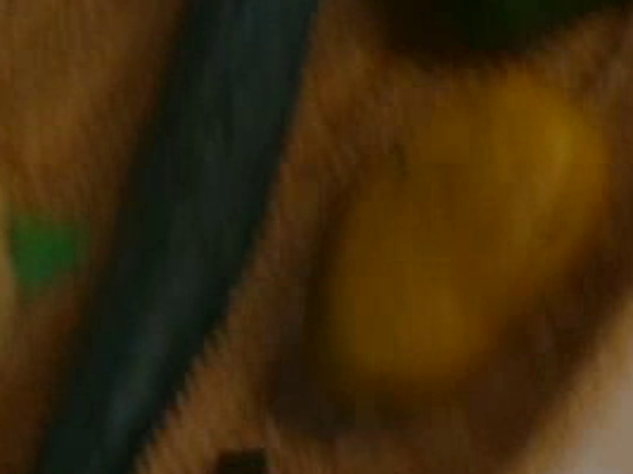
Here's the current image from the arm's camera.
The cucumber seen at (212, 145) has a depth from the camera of 0.362 m.
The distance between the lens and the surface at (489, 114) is 0.348 m.
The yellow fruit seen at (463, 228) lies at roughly 0.341 m from the camera.
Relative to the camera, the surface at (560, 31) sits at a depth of 0.404 m.
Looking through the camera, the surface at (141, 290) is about 0.358 m away.
